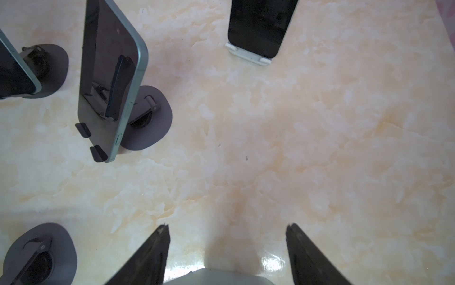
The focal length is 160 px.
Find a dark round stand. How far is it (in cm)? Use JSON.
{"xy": [52, 81], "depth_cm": 22.9}
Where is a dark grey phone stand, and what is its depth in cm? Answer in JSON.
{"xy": [45, 57], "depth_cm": 23.3}
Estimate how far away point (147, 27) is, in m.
0.247
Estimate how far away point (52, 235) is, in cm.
19.2
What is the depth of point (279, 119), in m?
0.216
